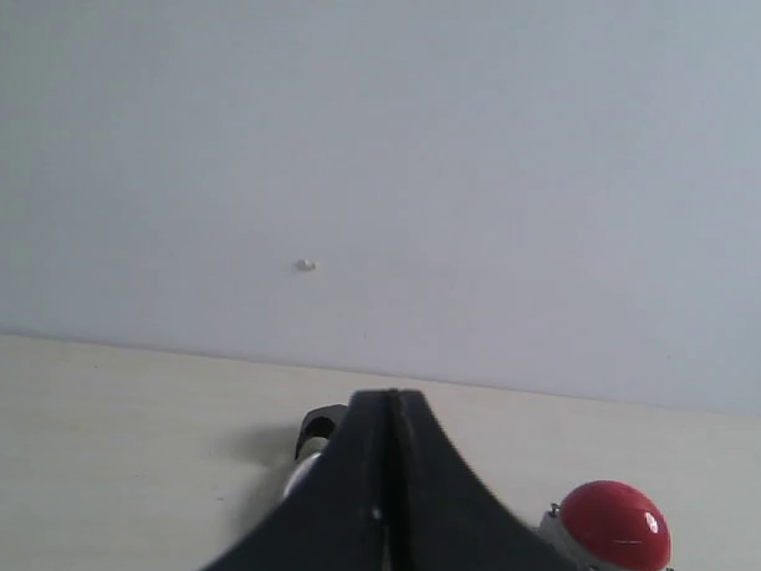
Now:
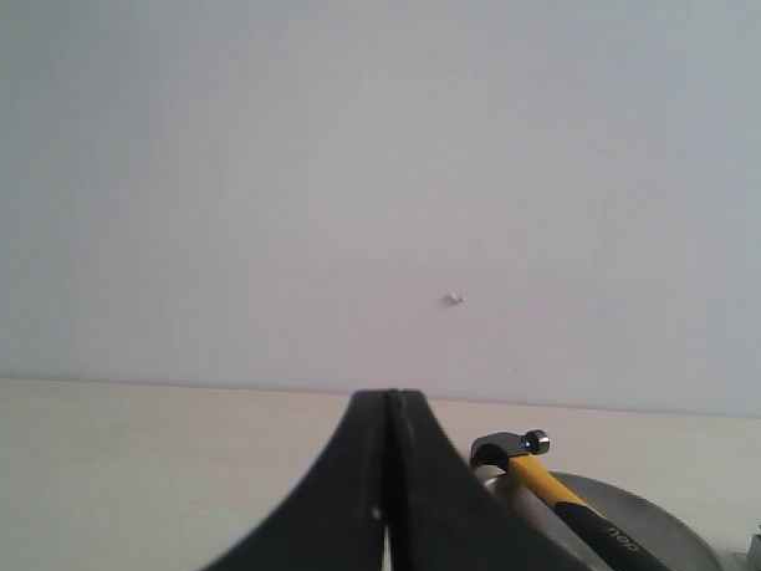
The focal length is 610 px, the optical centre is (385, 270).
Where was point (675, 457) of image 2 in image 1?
[491, 430]
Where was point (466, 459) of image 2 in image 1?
[298, 428]
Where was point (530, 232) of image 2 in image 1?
[388, 206]
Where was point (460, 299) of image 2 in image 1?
[313, 265]
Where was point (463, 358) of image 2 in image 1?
[308, 324]
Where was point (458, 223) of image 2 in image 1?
[317, 189]
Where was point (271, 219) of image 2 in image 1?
[109, 158]
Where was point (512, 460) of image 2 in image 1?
hidden
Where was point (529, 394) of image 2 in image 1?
[369, 363]
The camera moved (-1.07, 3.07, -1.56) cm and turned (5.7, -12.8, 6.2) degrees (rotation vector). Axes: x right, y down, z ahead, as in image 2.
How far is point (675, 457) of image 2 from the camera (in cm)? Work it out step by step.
In image 1: (491, 430)
Lens distortion: small
With the camera's turn undone = (491, 430) rotated by (-5.7, 12.8, -6.2) degrees = (668, 490)
Shift in y = 490 − 457 = 33 px
Pixels from centre = 490 − 270 = 220 px
Depth = (focal length × move down − pixels from centre × move ahead) / shift = (610 × 3.07 − 220 × (-1.56)) / 33 = (1872.7 − (-343.2)) / 33 = 2215.9 / 33 = 67.1 cm
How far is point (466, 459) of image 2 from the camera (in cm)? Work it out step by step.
In image 1: (298, 428)
Lens distortion: small
With the camera's turn undone = (298, 428) rotated by (-5.7, 12.8, -6.2) degrees = (456, 495)
Shift in y = 495 − 459 = 36 px
Pixels from centre = 495 − 270 = 225 px
Depth = (focal length × move down − pixels from centre × move ahead) / shift = (610 × 3.07 − 225 × (-1.56)) / 36 = (1872.7 − (-351)) / 36 = 2223.7 / 36 = 61.8 cm
